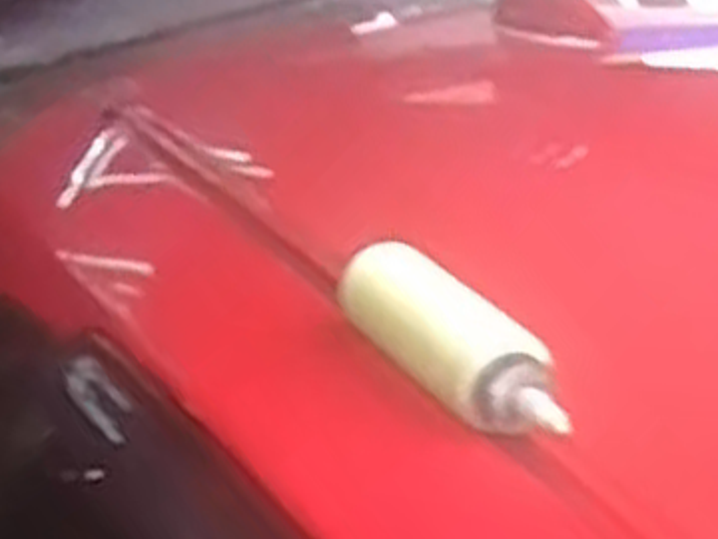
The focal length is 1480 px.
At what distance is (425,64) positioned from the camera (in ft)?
9.315

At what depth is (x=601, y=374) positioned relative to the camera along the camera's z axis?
1.292 meters

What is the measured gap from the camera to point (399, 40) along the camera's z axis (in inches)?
111.21

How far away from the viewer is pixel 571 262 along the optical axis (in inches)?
51.81

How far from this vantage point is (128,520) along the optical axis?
1.275 metres

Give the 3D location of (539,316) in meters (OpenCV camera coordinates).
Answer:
(0.163, 0.042, 1.330)

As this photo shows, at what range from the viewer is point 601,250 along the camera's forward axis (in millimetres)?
1294

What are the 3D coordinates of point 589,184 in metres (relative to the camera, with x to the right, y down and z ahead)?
(0.202, -0.075, 1.295)

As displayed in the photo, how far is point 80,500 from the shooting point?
126.1 centimetres

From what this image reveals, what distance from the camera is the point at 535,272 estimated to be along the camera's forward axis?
1.345 m

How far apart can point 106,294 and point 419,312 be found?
1.574 m

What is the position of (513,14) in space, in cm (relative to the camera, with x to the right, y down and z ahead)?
(15.5, -25.5, 149.2)

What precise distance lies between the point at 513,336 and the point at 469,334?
0.024m

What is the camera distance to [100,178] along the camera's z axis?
238.9 cm
